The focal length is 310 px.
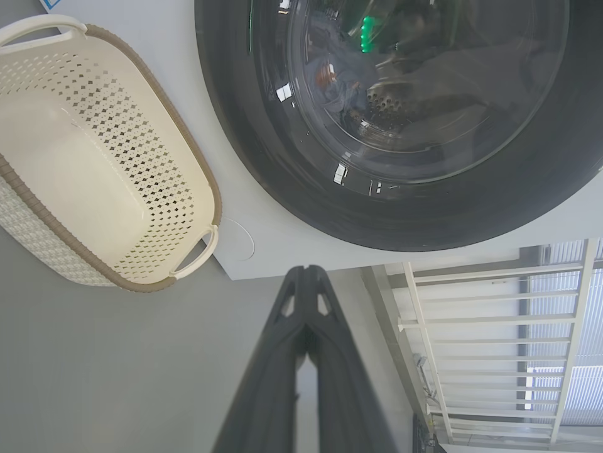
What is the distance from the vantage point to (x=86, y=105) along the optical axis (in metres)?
0.42

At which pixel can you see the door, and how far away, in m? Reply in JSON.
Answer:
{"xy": [591, 125], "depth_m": 0.285}

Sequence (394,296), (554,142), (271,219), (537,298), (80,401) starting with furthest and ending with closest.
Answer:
(394,296), (537,298), (271,219), (80,401), (554,142)

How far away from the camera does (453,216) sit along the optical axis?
1.262 feet

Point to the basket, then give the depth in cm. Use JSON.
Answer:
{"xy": [70, 158], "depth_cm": 43.1}

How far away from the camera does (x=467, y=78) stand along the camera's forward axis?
0.35 m

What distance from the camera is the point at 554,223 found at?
0.39 metres

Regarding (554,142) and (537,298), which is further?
(537,298)

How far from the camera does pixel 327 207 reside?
0.42 meters

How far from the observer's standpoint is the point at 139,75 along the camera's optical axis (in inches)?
15.51

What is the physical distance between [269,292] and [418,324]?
1.39m

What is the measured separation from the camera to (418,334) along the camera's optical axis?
1900 millimetres

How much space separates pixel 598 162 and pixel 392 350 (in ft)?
5.82

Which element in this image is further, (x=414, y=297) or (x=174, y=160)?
(x=414, y=297)

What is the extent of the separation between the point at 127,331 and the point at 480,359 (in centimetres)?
202.7

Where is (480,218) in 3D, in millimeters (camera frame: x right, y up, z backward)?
(225, 10, -374)

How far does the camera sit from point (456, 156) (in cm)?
38.4

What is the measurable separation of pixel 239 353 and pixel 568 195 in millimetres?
624

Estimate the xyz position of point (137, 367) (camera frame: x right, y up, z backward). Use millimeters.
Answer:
(-239, -206, -460)
